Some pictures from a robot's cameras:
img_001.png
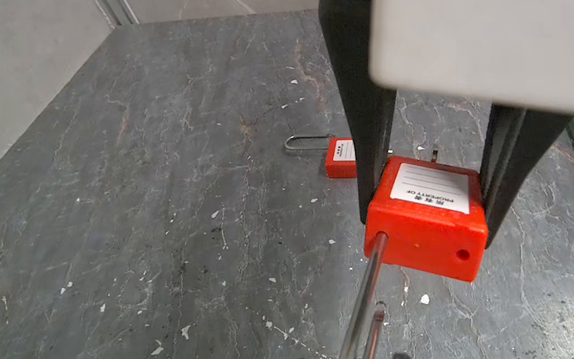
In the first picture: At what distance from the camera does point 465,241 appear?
10.8 cm

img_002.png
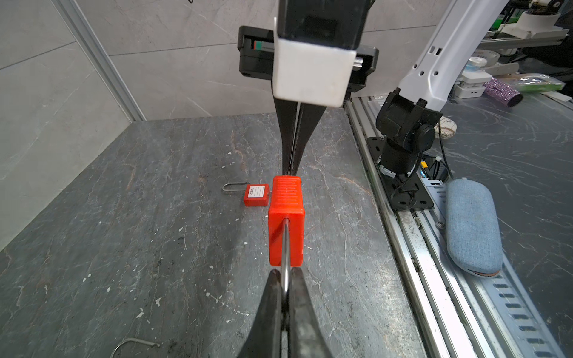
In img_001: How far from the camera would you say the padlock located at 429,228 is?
11.1 cm

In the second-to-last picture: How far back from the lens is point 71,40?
69.1 cm

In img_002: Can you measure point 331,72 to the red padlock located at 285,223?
6.9 cm

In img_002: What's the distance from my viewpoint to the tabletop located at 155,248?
35.2 cm

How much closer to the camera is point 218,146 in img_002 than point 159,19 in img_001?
24.0 cm

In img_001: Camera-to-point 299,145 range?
43.2 cm

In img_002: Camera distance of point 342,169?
44.5 cm

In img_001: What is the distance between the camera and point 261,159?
43.5 cm

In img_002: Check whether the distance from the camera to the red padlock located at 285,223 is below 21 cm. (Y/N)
Y

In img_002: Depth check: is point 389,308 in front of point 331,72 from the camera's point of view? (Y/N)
N

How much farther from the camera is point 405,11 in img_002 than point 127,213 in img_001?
8.0 cm

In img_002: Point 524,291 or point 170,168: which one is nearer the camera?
point 524,291

